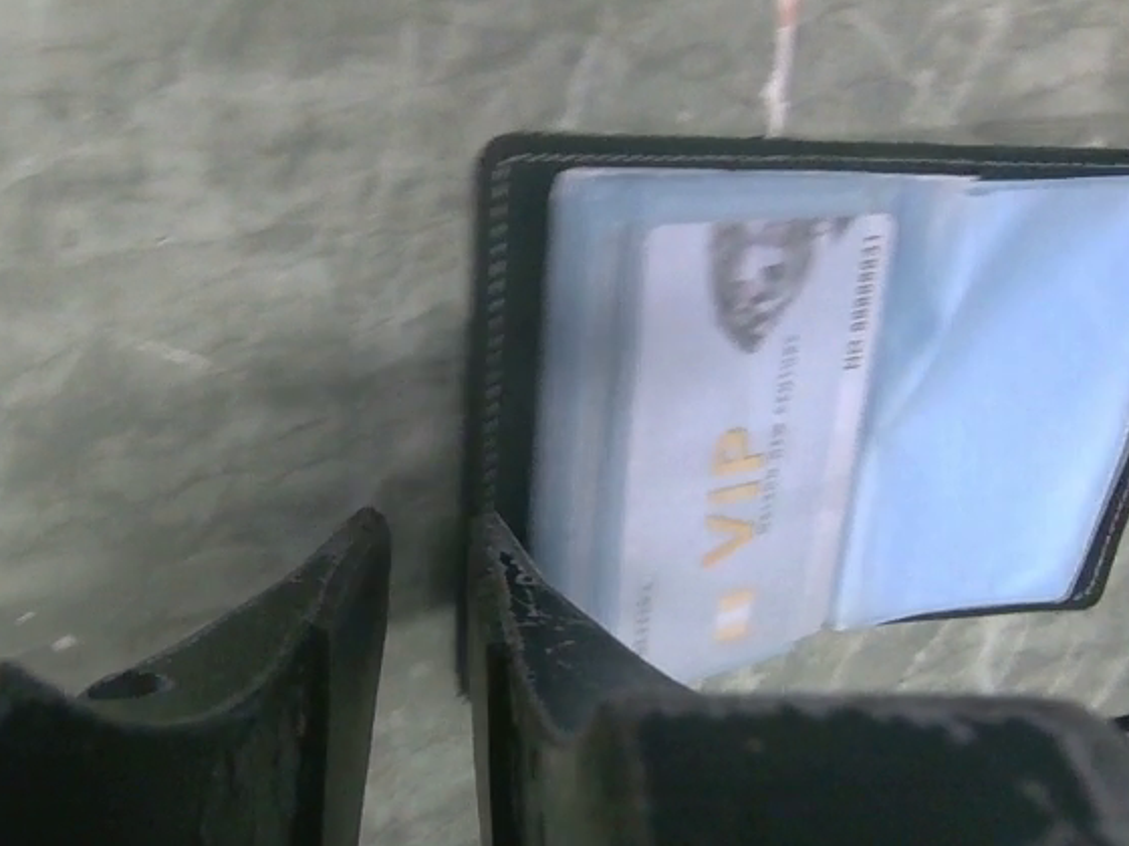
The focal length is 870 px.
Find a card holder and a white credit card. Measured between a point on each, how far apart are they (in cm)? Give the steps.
Card holder: at (962, 460), depth ≈ 17.6 cm
White credit card: at (761, 289), depth ≈ 14.4 cm
Gap in the image plane ≈ 6.0 cm
Depth gap = 17.6 − 14.4 = 3.2 cm
Distance = √(gap in the image plane² + depth gap²) = √(6.0² + 3.2²) = 6.8 cm
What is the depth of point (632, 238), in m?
0.133
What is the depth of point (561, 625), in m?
0.093
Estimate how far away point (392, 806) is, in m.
0.175
